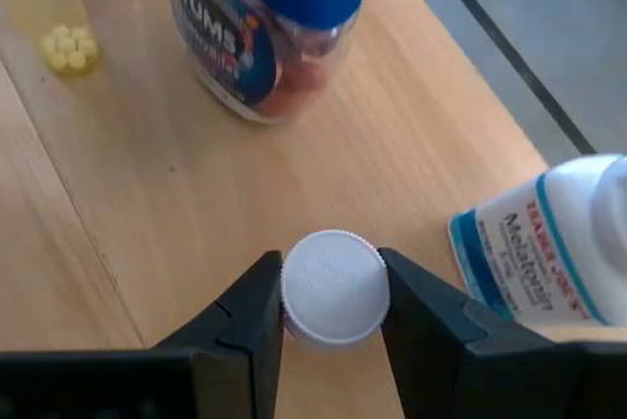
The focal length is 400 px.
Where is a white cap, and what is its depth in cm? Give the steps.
Position in the image: (334, 286)
Opposite edges: (334, 230), (334, 347)
Apparent size = 347 - 230 = 117 px
Actual size ≈ 2.6 cm
Distance = focal length × actual size / apparent size = 400 × 2.6 / 117 = 8.9 cm
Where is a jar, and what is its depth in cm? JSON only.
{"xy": [264, 38], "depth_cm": 11.6}
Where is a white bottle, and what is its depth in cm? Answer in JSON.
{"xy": [582, 247], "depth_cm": 11.0}
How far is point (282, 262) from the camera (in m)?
0.10
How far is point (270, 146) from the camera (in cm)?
16.3
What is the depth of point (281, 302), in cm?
8.9
